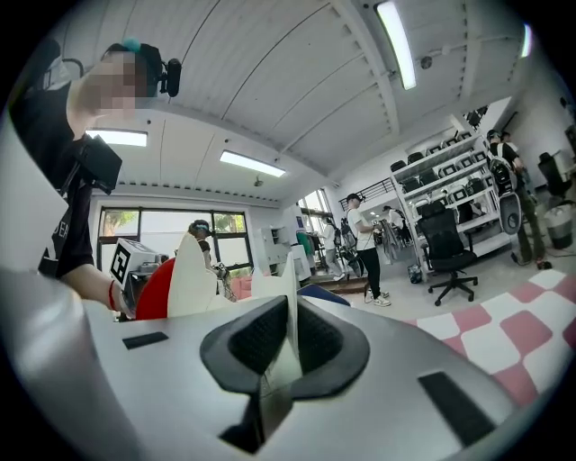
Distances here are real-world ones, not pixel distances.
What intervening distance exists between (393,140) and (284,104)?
2509mm

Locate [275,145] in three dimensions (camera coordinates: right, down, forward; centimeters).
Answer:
(-24.3, -151.1, 220.0)

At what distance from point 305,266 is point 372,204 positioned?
583.5 centimetres

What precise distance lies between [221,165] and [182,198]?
1349mm

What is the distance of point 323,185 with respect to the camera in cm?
371.9

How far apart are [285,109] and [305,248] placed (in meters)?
3.86

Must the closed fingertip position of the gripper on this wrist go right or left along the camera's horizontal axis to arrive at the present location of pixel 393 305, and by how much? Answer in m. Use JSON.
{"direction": "right", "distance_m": 1.468}

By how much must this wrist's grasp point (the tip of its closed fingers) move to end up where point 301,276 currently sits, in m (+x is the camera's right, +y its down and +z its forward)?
(0.349, 1.337, 3.747)

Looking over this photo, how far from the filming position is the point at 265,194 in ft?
13.22

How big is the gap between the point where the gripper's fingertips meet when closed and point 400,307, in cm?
215.7

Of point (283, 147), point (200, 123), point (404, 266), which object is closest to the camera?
point (200, 123)

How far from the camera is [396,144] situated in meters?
2.30

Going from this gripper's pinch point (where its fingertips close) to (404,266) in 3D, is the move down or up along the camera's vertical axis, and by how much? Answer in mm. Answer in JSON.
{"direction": "down", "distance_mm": 834}

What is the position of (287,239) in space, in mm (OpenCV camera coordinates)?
(-53, 297, 3868)

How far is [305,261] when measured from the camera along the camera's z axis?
4.07 metres

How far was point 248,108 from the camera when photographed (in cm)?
145.2

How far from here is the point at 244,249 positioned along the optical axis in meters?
3.80

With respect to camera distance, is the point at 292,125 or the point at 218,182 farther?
the point at 218,182

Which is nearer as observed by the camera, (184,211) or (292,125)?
(292,125)

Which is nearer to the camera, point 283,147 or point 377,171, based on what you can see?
point 283,147

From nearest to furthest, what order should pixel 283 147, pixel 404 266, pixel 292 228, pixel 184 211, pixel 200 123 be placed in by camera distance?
pixel 200 123
pixel 283 147
pixel 404 266
pixel 184 211
pixel 292 228

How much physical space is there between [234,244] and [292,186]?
2398mm

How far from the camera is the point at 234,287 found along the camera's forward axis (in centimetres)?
205.3

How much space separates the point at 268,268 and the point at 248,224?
146.3 centimetres

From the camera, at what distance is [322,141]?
2401 millimetres

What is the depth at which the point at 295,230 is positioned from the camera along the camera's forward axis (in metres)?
5.13

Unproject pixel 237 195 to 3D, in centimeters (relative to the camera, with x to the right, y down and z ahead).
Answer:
(-147.8, -95.6, 363.8)
